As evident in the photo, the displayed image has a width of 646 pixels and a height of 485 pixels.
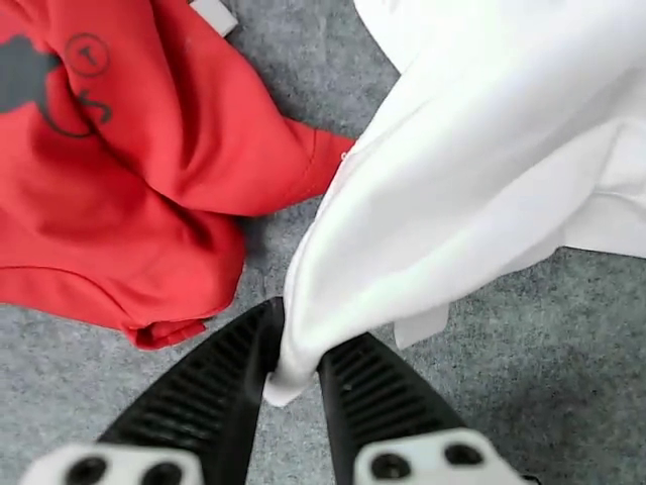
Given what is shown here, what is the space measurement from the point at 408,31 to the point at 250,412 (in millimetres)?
135

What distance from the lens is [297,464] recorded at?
0.765 feet

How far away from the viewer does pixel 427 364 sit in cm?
20.5

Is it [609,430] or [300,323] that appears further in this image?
[609,430]

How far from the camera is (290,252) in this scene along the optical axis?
20.4cm

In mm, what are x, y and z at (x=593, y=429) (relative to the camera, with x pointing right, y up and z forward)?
(126, -85, 204)

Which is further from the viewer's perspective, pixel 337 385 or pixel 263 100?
pixel 263 100

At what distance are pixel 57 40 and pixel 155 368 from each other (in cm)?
15.0

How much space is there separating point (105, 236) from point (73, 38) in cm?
6.3

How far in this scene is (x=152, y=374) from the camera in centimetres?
22.5

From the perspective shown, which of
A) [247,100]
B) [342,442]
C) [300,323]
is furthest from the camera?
[247,100]

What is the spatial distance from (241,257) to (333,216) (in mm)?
75

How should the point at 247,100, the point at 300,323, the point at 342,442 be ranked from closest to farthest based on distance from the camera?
the point at 342,442 → the point at 300,323 → the point at 247,100

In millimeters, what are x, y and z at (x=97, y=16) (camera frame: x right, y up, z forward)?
(-64, 66, 138)

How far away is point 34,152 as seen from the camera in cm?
13.8

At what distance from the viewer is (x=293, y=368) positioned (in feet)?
0.390

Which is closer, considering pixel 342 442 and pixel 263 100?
pixel 342 442

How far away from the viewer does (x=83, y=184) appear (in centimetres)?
14.8

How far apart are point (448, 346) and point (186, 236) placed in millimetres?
121

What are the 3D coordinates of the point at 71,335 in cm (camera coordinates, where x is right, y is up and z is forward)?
(-11.4, -4.7, 21.9)

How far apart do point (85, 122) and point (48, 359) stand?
134 millimetres

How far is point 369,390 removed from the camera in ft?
0.314

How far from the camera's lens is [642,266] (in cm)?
18.3
